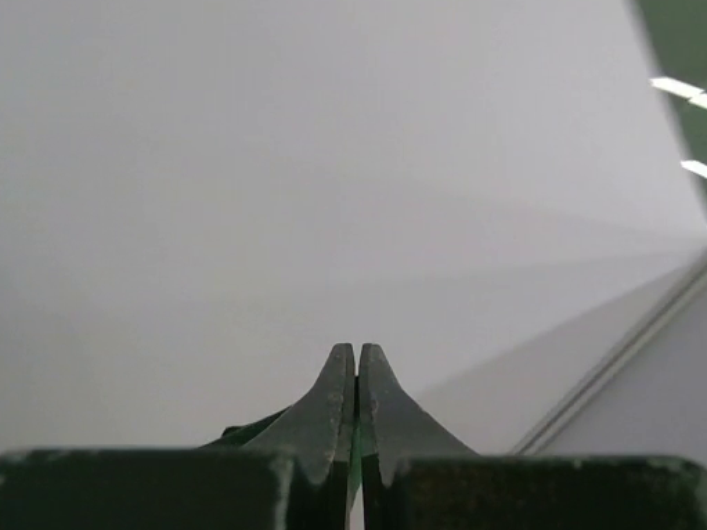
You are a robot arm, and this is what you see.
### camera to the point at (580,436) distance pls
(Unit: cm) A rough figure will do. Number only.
88

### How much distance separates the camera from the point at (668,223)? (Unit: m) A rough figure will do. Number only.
0.75

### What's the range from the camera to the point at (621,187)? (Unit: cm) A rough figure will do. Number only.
65

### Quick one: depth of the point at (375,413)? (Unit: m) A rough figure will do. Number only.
0.09

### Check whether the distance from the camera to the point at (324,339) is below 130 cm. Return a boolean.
true

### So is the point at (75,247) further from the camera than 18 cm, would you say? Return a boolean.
true

